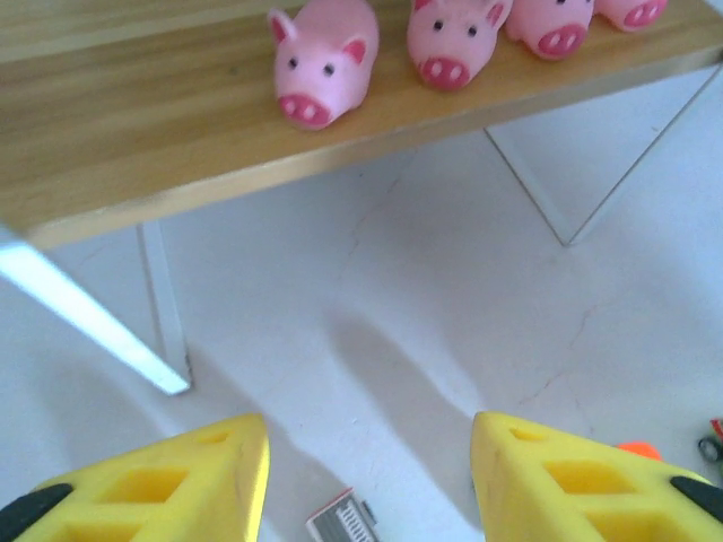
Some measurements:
- Teleop question: on the wrist feed, do I drive up or down to aim at the white shelf leg at (x=26, y=268)?
(1) down
(2) up
- 2
- Teleop question: on the wrist feed, do I drive up or down to aim at the pink pig figurine at (x=328, y=47)?
(1) down
(2) up
- 2
- What is the projected distance from the fingertips to the pink pig figurine at (x=328, y=47) along the approach direction?
(1) 51 mm
(2) 79 mm
- 2
- depth from camera for the white shelf leg at (x=26, y=268)
(1) 134 mm
(2) 90 mm
- 1
- Left or right of the gripper: the pink pig figurine at (x=328, y=47)?
(1) right
(2) left
- 2
